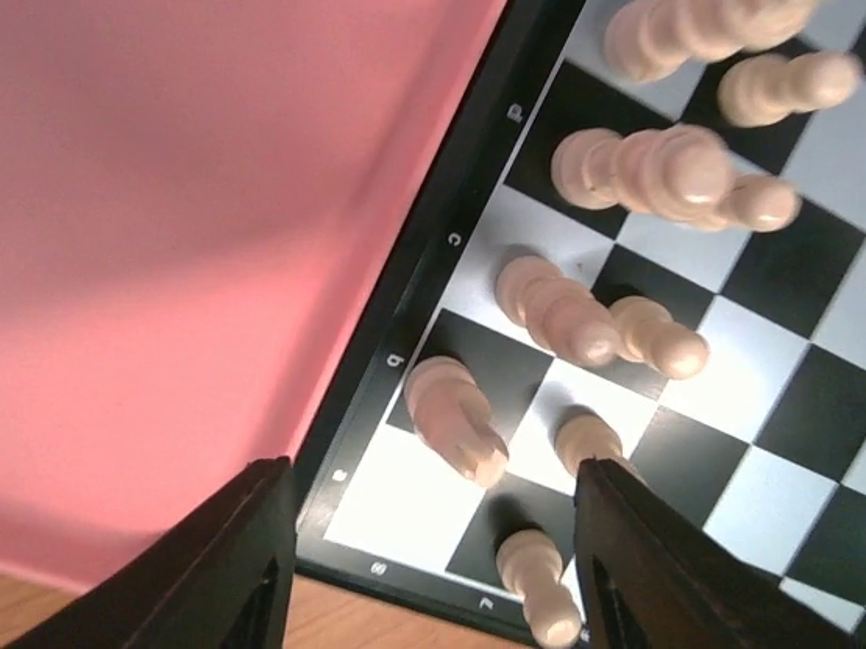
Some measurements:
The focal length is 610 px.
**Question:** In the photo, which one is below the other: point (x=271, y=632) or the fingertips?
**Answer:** Point (x=271, y=632).

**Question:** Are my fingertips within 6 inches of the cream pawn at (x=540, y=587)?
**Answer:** Yes.

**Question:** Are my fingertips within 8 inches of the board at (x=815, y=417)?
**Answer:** Yes.

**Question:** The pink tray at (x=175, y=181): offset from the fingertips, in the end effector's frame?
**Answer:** Left 2.4 inches, then up 1.3 inches, then forward 2.6 inches.

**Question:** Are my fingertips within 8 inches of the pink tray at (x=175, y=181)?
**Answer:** Yes.

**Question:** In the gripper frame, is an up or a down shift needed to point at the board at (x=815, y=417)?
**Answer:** Down.

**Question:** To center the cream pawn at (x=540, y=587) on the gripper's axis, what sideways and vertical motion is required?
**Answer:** Right 1.0 inches, then down 2.1 inches.

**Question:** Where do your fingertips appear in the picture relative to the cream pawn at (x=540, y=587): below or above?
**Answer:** Above.

